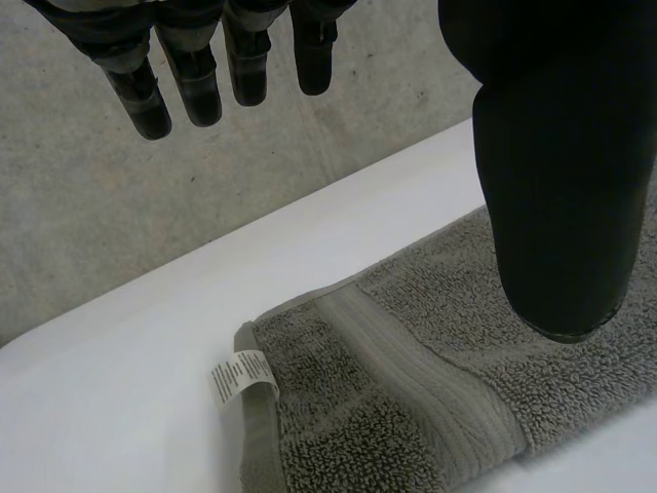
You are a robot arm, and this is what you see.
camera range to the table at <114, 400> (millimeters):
312
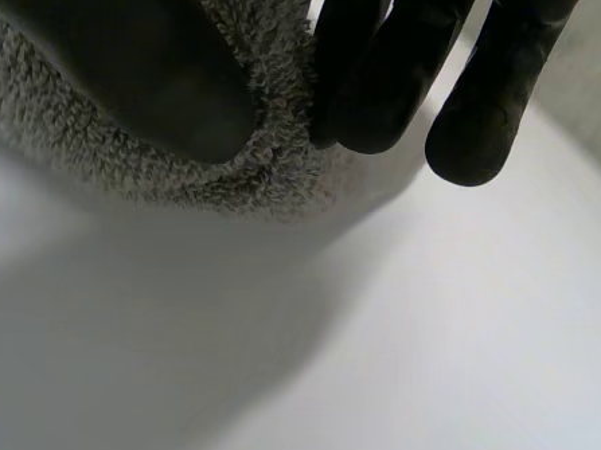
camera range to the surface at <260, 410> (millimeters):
147
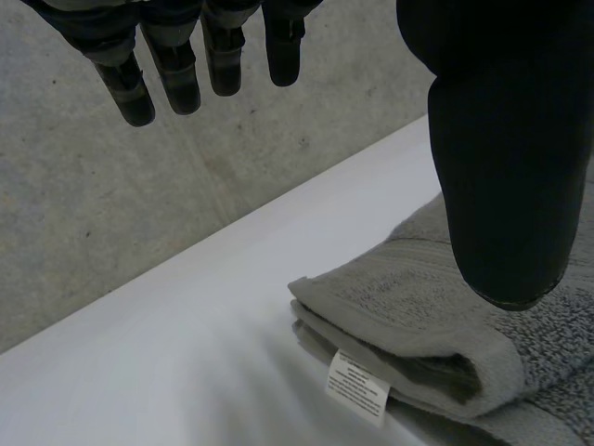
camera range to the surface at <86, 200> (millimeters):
565
